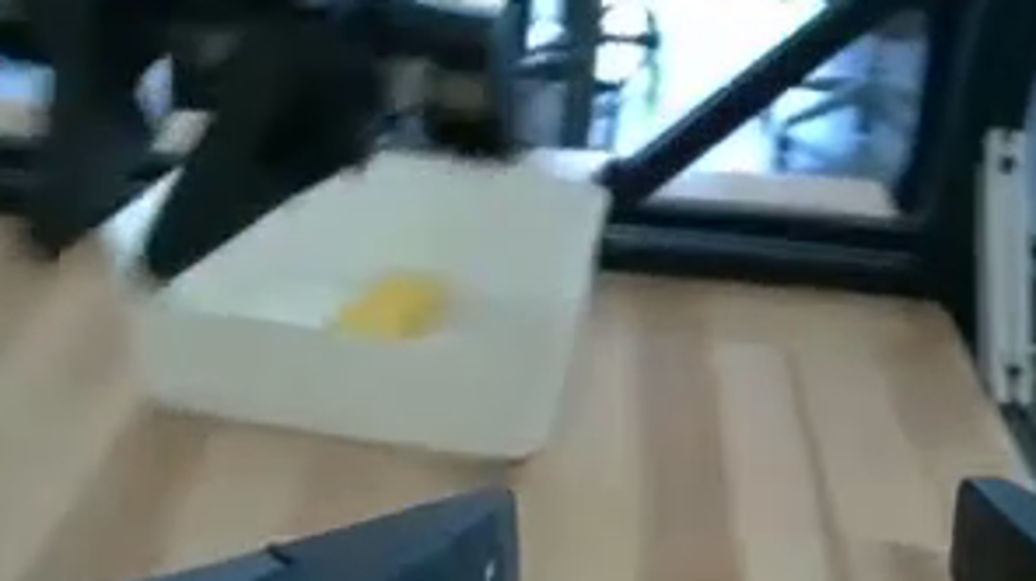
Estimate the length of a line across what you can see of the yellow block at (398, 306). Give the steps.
True size ≈ 4.8 cm
Endpoints: (348, 306), (446, 306)
Size in the image = 446 − 348 = 98 px
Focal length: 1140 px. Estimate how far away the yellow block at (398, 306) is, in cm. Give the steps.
Depth = focal length × true size ÷ size in the image = 1140 × 4.8 ÷ 98 = 55.8 cm
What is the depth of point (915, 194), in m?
0.683
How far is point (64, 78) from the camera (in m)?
0.312
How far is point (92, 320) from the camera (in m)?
0.546
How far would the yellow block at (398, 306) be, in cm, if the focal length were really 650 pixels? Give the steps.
Depth = focal length × true size ÷ size in the image = 650 × 4.8 ÷ 98 = 31.8 cm
